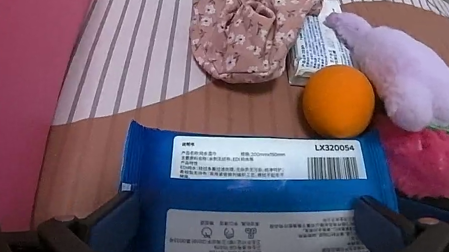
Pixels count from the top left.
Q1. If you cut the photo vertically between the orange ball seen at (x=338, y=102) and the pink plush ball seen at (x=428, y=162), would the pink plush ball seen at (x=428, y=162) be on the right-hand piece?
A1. yes

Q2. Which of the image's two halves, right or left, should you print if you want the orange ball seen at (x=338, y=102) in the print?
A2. right

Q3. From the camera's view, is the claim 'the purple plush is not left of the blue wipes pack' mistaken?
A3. no

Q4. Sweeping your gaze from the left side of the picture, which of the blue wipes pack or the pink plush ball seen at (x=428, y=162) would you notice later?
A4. the pink plush ball

